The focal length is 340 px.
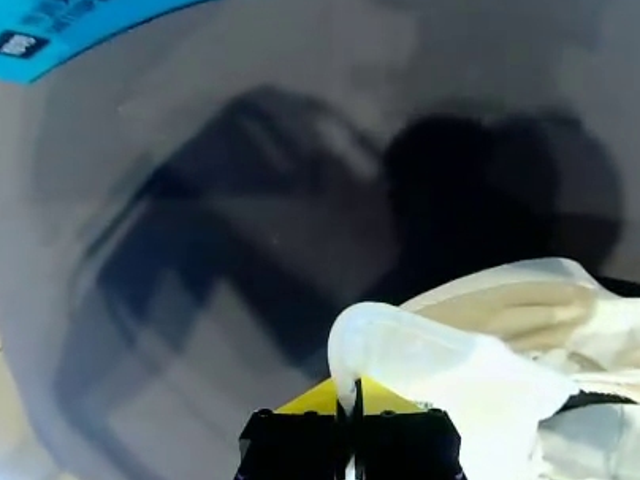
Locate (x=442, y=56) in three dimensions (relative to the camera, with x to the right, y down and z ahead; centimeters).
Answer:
(6.4, -10.1, 15.5)

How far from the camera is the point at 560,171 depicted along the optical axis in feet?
0.483

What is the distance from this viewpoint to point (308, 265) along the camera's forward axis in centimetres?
19.2

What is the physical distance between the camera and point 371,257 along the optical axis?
18.2 cm

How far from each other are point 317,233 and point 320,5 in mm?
139

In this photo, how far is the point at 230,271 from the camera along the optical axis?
206 millimetres

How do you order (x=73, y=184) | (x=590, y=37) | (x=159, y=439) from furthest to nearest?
(x=159, y=439), (x=73, y=184), (x=590, y=37)

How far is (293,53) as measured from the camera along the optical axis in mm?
175

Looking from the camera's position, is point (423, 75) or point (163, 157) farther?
point (163, 157)

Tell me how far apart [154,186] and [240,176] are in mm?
70

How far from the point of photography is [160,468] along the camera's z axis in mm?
275

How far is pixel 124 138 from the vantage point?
0.215 metres

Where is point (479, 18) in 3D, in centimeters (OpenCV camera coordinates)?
(8.7, -12.8, 14.5)

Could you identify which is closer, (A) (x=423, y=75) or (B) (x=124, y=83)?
(A) (x=423, y=75)

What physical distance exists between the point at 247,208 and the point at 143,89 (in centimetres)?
12.8

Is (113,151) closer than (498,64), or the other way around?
(498,64)

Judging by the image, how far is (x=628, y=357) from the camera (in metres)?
0.123

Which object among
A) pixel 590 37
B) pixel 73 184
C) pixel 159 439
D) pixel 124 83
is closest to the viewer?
pixel 590 37

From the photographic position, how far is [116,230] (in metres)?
0.229

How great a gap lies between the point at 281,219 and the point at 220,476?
24.9cm

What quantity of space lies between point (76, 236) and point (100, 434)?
256 mm

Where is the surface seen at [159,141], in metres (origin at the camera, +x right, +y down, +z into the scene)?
(-0.112, -0.068, 0.206)

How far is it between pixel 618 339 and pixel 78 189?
41.0cm
